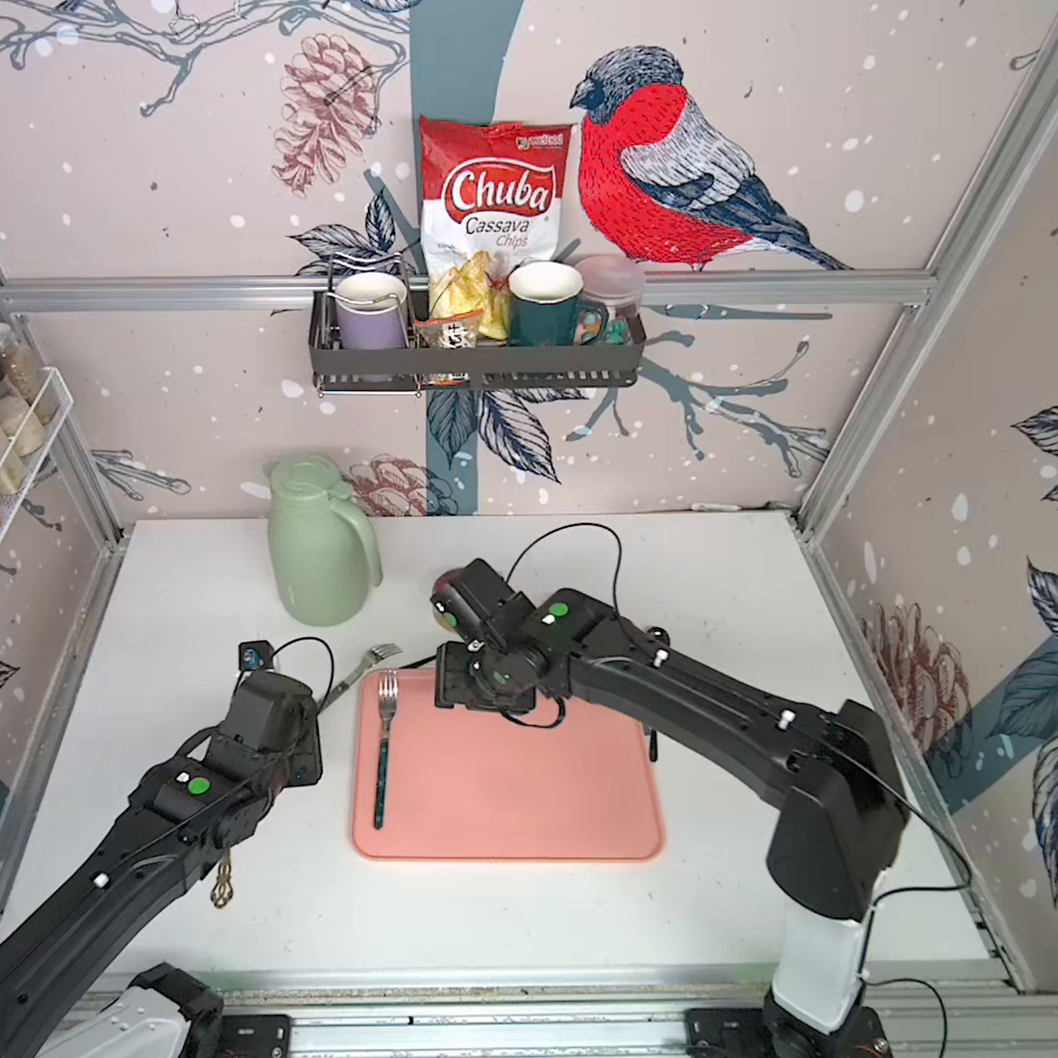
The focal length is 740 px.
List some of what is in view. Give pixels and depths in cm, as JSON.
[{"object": "green thermos jug", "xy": [322, 541], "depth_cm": 96.7}, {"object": "pink lidded plastic container", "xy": [619, 283], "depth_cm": 86.1}, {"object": "Chuba cassava chips bag", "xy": [496, 195], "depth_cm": 80.6}, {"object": "dark green mug", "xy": [547, 309], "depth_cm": 84.1}, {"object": "purple mug", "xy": [370, 306], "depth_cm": 81.0}, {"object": "small snack packet", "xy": [462, 330], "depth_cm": 85.9}]
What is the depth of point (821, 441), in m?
1.204
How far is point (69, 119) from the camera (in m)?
0.816
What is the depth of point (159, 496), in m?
1.228
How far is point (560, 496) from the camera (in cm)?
126.5
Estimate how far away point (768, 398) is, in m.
1.131
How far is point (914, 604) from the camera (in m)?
1.028
